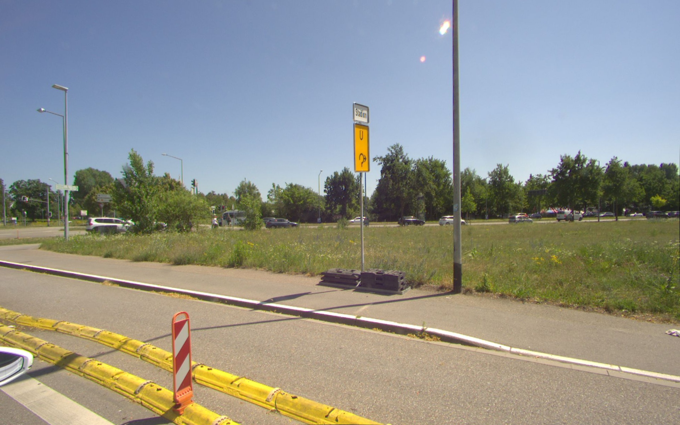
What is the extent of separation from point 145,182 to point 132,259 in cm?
1437

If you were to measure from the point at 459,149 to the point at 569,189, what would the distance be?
55822mm

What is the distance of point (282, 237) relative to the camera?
73.1 ft

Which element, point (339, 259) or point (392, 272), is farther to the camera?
point (339, 259)

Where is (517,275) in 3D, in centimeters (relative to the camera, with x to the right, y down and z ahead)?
(380, 116, 747)

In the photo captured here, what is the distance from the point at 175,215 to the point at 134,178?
12.4 ft

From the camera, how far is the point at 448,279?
672 centimetres

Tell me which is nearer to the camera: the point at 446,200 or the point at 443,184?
the point at 443,184

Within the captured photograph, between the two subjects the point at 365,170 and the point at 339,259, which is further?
the point at 339,259

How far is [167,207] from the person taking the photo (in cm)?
2554

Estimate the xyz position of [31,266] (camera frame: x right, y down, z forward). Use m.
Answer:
(-10.07, 1.48, 11.33)

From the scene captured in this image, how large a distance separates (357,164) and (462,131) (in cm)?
202

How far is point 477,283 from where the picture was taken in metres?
6.52

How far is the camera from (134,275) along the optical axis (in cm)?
905

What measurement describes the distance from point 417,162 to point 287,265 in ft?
129

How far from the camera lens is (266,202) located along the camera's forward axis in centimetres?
7365

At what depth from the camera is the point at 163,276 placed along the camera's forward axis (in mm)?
8829

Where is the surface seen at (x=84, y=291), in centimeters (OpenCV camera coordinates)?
(-558, 152, 758)

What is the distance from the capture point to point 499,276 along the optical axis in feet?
22.8

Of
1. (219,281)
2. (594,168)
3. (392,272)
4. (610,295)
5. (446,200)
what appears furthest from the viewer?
(446,200)

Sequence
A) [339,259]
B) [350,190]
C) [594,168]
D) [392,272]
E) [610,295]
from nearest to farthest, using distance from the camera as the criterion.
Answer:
1. [610,295]
2. [392,272]
3. [339,259]
4. [594,168]
5. [350,190]

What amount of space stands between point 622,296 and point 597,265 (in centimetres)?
394

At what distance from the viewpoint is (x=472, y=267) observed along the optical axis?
8.82 metres
